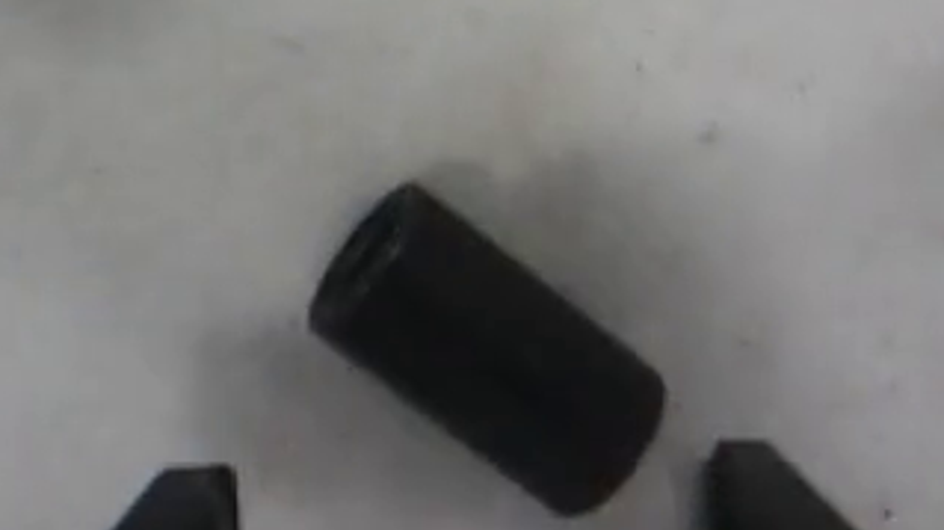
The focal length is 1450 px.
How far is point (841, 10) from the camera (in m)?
0.156
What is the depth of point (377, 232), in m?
0.155
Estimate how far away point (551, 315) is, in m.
0.155
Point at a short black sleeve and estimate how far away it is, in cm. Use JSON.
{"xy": [489, 347], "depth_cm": 15.1}
